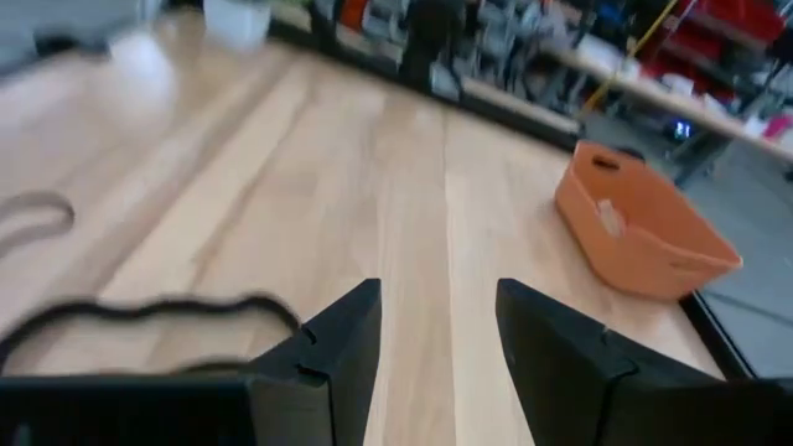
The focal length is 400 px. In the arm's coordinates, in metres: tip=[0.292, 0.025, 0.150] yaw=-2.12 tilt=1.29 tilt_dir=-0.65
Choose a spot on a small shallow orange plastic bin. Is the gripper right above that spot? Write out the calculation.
Small shallow orange plastic bin: pixel (657, 249)
Going straight down, the gripper lands: below the picture
Gap right in the picture ≈ 0.286 m
Gap up in the picture ≈ 0.220 m
Picture right, in the arm's axes = (cos(yaw), sin(yaw)) = (cos(-2.12), sin(-2.12)) = (-0.522, -0.853)
Picture up, in the arm's axes = (-sin(yaw), cos(yaw)) = (0.853, -0.522)
Move = gap right · picture right + gap up · picture up = 0.286 · (-0.522, -0.853) + 0.220 · (0.853, -0.522) = (0.038, -0.359) m
Target = tip + move = (0.292, 0.025) + (0.038, -0.359) = (0.330, -0.334) m
Length of the move = √(0.038² + (-0.359)²) = 0.361 m
Lined up (within 0.02 m)? 0.361 ≥ 0.02, so no
